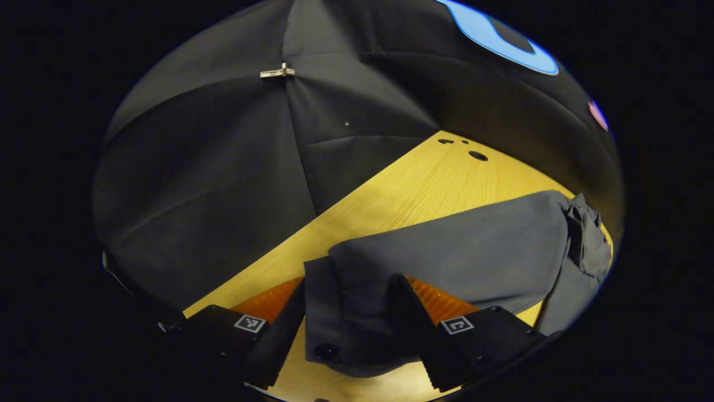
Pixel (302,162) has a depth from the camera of 513 millimetres.
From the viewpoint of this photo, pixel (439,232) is 187 millimetres away.
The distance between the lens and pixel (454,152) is 349 millimetres.
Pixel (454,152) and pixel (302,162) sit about 425 millimetres from each other.
